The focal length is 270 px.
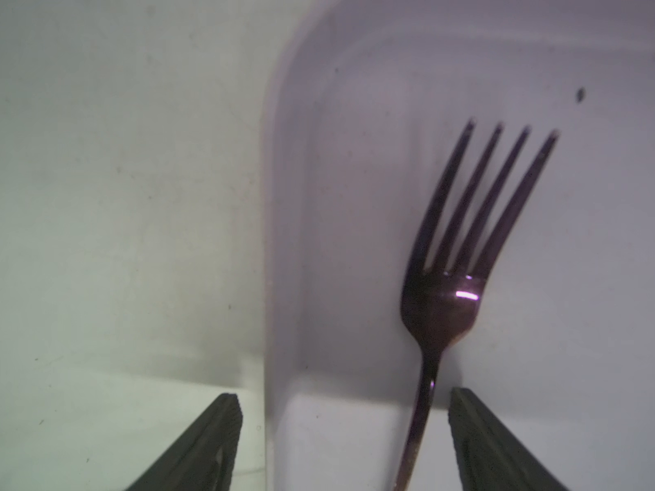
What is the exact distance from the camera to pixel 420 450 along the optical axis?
0.330 feet

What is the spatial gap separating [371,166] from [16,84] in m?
0.093

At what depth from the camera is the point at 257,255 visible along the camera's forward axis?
3.24 inches

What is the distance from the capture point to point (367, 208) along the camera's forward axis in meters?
0.072

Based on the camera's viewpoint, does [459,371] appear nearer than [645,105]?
No

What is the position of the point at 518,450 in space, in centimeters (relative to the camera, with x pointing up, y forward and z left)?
(-4.4, 6.3, -4.4)

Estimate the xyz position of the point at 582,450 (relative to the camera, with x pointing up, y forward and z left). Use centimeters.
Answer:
(-6.7, 9.6, -8.9)

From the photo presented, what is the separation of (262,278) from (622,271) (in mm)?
100

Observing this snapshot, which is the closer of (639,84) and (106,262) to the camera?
(639,84)

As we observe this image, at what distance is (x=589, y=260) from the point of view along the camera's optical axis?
7.4cm

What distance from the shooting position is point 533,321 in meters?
0.081

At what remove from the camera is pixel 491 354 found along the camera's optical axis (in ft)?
0.281

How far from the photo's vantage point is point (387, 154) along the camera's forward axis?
0.068m

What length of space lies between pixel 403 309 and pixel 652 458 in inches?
4.15

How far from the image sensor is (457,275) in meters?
0.076

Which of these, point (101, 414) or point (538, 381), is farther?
point (101, 414)

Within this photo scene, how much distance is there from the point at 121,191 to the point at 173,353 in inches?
2.13
